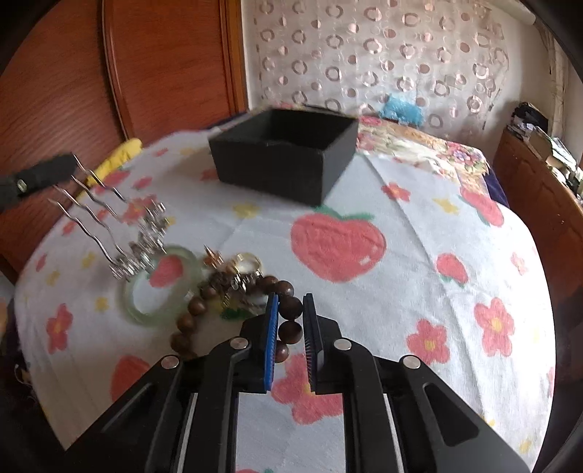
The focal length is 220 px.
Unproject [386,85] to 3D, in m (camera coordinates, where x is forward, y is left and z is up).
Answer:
(1.420, -0.820, 1.364)

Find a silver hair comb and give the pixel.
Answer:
(145, 244)

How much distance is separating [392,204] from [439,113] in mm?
1947

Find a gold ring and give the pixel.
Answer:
(247,260)

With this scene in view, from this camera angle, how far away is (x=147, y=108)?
66.8 cm

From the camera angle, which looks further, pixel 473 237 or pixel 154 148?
pixel 154 148

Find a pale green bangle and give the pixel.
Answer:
(163,283)

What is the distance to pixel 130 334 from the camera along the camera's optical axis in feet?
0.414

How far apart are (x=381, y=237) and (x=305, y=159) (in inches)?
3.61

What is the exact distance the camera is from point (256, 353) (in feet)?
0.251

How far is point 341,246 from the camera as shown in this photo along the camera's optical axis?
0.581ft

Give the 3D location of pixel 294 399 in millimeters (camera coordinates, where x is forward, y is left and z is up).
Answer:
(104, -2, -86)

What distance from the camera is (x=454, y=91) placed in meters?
1.126

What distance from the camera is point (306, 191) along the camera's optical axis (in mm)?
198

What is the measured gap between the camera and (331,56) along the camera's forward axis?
1395 mm

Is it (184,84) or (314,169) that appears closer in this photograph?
(314,169)

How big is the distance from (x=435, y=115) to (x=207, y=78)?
5.781 ft

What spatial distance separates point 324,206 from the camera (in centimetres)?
20.9

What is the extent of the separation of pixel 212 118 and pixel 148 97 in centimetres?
45.6

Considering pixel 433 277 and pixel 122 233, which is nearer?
pixel 433 277

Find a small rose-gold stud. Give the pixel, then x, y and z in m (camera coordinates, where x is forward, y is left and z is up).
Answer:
[212, 257], at (0.168, 0.060, -0.009)

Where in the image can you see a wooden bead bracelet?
[287,310]
